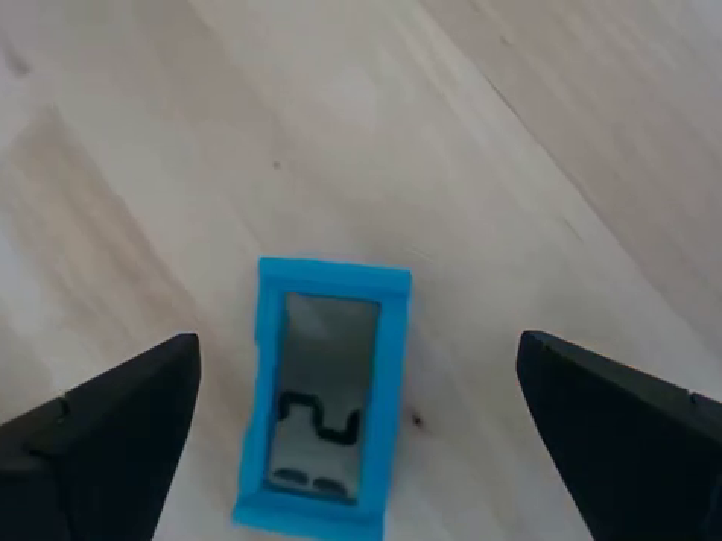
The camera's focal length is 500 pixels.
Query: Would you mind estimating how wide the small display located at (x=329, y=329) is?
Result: 2.2 centimeters.
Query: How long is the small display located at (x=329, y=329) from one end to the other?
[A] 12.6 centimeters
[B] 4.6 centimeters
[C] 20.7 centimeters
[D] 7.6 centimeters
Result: [B]
